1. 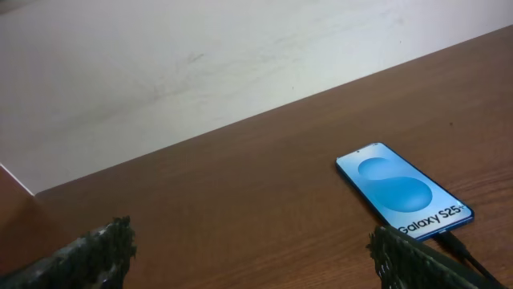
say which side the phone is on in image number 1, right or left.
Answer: right
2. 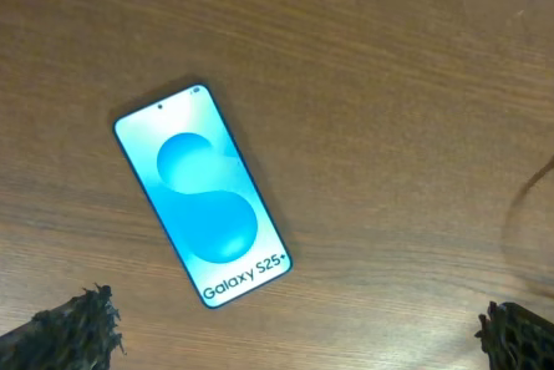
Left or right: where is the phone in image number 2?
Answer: left
